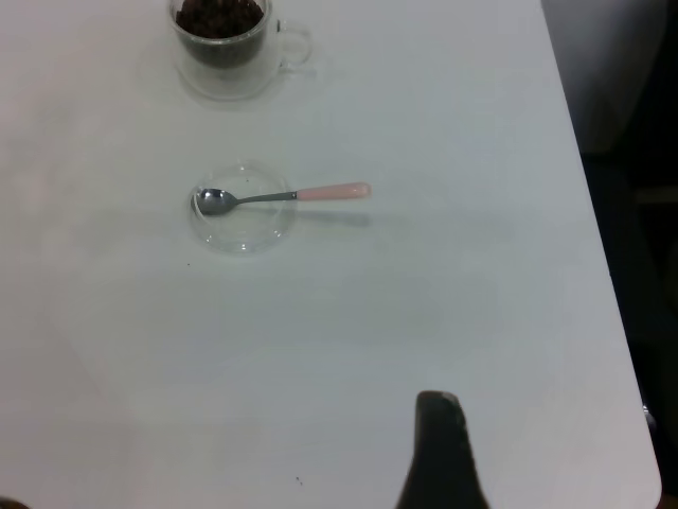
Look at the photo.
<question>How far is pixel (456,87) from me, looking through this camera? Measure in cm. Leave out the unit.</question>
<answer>60.2</answer>
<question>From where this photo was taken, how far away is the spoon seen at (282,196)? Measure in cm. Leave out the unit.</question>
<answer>53.7</answer>
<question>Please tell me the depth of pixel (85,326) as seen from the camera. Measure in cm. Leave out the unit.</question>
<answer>47.7</answer>
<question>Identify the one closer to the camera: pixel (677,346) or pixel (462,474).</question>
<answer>pixel (462,474)</answer>
